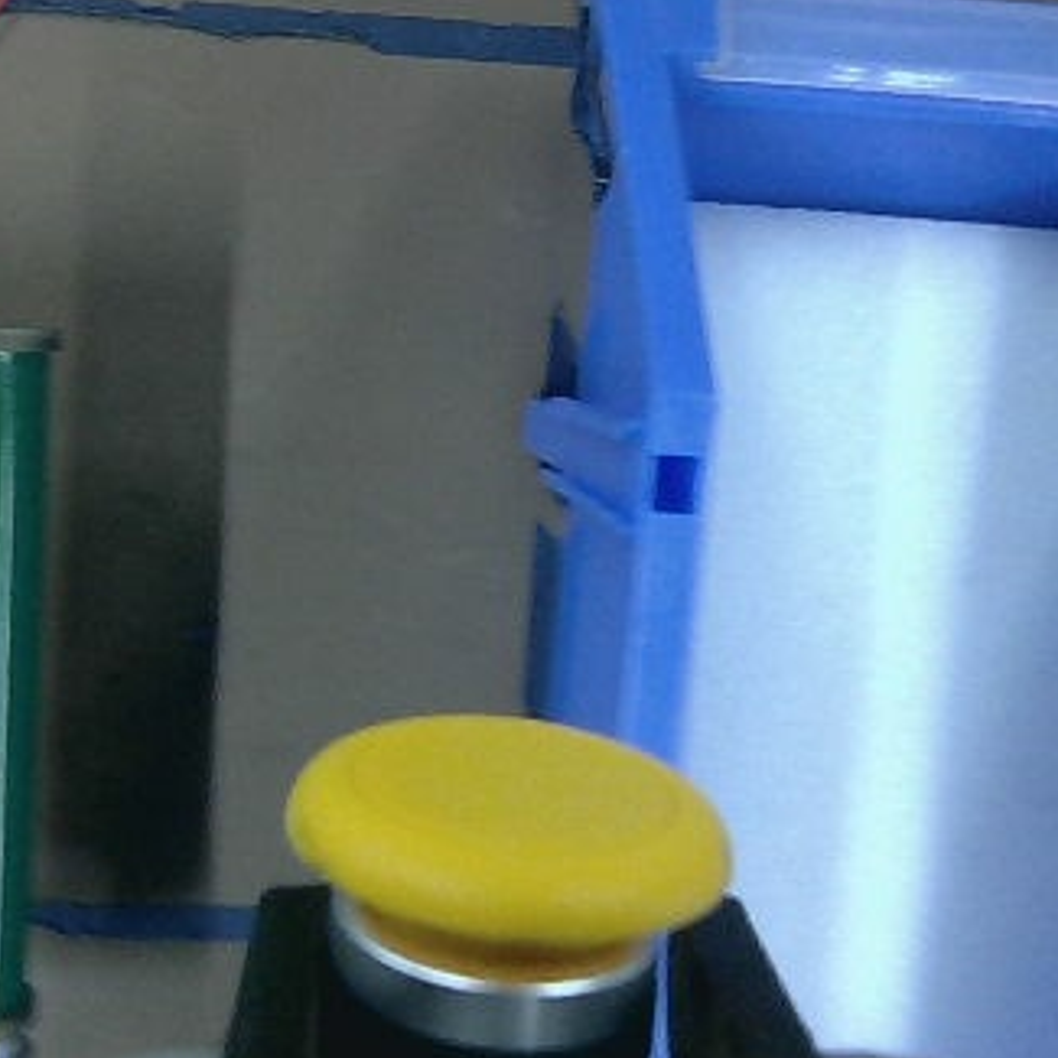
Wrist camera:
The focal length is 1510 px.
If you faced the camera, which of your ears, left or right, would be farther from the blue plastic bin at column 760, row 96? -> right
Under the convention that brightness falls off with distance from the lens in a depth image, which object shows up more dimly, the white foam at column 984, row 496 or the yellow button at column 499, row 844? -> the white foam
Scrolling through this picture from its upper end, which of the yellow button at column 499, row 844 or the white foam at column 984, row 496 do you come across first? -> the white foam
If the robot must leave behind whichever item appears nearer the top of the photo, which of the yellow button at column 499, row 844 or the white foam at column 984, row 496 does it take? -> the yellow button
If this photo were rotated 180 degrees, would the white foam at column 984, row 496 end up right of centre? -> no
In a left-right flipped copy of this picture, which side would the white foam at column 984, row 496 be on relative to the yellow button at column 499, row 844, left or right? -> left
